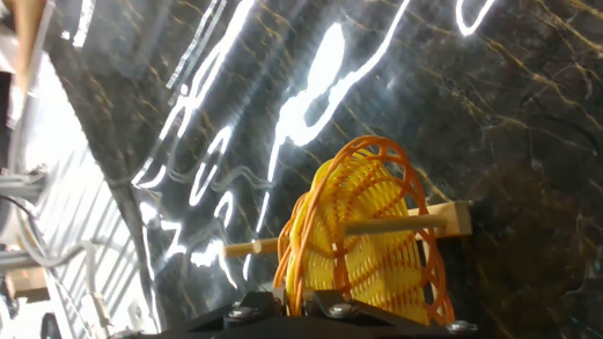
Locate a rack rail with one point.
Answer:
(454, 219)

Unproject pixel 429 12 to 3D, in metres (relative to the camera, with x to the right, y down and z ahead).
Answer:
(0.092, -0.112, 0.371)

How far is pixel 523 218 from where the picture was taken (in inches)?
12.81

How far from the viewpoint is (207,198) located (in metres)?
0.59

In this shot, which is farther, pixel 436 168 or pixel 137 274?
pixel 137 274

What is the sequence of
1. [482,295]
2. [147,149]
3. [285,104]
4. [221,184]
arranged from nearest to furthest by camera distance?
[482,295], [285,104], [221,184], [147,149]

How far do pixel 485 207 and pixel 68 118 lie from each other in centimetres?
76.7

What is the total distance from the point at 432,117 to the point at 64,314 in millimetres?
810

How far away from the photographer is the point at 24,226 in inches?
41.87

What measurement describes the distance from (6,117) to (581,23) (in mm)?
1339

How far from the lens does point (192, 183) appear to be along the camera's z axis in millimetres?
609

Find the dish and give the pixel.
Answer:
(381, 277)

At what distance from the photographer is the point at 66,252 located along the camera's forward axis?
896 mm

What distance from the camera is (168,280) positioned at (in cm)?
65.2

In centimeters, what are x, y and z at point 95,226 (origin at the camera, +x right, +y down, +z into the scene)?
(-32.0, 8.8, 81.8)

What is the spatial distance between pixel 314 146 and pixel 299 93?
5.2cm

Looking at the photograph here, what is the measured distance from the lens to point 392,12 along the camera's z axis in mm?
395

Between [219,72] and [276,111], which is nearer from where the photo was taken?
[276,111]

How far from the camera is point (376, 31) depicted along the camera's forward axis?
0.41 m
